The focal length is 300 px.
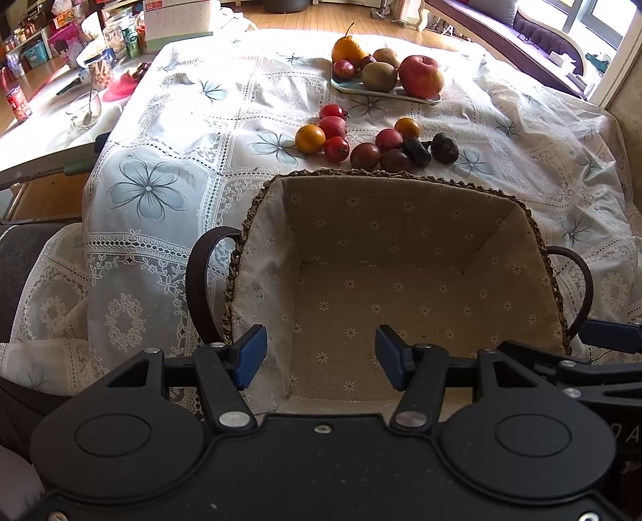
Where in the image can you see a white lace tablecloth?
(180,132)

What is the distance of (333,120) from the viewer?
0.360 metres

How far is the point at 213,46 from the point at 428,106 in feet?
1.471

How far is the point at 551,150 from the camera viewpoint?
1.224ft

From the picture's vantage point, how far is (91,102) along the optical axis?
20.09 inches

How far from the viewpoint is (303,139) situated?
0.343 metres

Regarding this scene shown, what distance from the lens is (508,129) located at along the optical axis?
0.429 meters

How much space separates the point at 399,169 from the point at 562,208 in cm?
26.6

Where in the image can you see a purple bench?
(541, 28)

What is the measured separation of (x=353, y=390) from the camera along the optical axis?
0.228 m

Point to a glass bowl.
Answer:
[82,110]

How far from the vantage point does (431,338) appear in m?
0.253

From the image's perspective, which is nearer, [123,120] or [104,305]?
[104,305]

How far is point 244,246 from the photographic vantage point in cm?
18.9

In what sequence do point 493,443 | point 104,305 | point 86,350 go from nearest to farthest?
point 493,443
point 104,305
point 86,350

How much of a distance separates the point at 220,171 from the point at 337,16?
7.721 ft

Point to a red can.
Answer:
[17,108]

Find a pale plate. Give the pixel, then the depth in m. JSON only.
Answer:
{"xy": [349, 86], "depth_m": 0.429}

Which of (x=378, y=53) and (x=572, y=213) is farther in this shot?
(x=378, y=53)

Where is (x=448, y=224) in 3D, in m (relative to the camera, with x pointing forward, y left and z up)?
(0.247, -0.110, 0.033)

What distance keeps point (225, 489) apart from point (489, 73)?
0.818 m

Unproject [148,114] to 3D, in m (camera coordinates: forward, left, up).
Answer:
(0.317, 0.237, 0.199)

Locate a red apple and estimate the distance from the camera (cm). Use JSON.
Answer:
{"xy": [421, 76], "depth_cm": 37.3}
